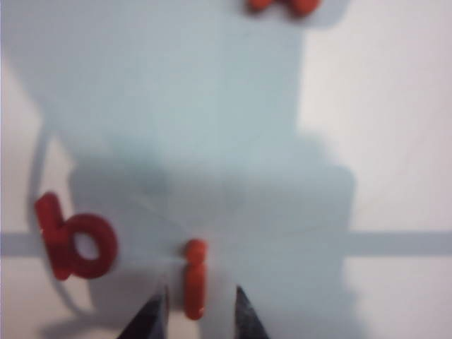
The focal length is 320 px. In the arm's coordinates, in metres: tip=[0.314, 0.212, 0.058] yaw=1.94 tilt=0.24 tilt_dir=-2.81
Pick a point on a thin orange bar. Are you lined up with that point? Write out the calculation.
Thin orange bar: at (195, 279)
Spot straight below the gripper: (206, 251)
Error right in the picture ≈ -0.003 m
Error up in the picture ≈ -0.012 m
Picture right, in the arm's axes = (cos(yaw), sin(yaw)) = (cos(1.94), sin(1.94)) = (-0.361, 0.933)
Picture up, in the arm's axes = (-sin(yaw), cos(yaw)) = (-0.933, -0.361)
Move = error right · picture right + error up · picture up = -0.003 · (-0.361, 0.933) + (-0.012) · (-0.933, -0.361) = (0.012, 0.002) m
Goal = tip + move = (0.314, 0.212) + (0.012, 0.002) = (0.326, 0.214) m
Distance to move = √(0.012² + 0.002²) = 0.012 m
Lined up (within 0.02 m)? 0.012 < 0.02, so yes
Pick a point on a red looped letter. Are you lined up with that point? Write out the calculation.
Red looped letter: at (74, 244)
Spot straight below the gripper: (206, 251)
Error right in the picture ≈ -0.047 m
Error up in the picture ≈ 0.002 m
Picture right, in the arm's axes = (cos(yaw), sin(yaw)) = (cos(1.94), sin(1.94)) = (-0.361, 0.933)
Picture up, in the arm's axes = (-sin(yaw), cos(yaw)) = (-0.933, -0.361)
Move = error right · picture right + error up · picture up = -0.047 · (-0.361, 0.933) + 0.002 · (-0.933, -0.361) = (0.015, -0.045) m
Goal = tip + move = (0.314, 0.212) + (0.015, -0.045) = (0.329, 0.167) m
Distance to move = √(0.015² + (-0.045)²) = 0.047 m
Lined up (within 0.02 m)? 0.047 ≥ 0.02, so no
